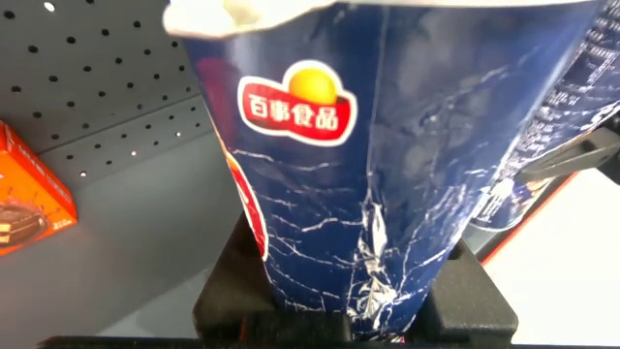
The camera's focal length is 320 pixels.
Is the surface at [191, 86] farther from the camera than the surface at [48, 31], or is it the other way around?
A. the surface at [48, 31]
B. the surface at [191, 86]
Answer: B
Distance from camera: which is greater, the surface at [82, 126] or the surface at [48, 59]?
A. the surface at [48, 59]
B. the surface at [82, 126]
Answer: B
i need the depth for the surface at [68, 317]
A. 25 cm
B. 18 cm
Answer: A
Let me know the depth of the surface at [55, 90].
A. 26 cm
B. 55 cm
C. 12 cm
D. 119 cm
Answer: A
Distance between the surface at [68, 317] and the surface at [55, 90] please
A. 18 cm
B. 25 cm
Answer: A
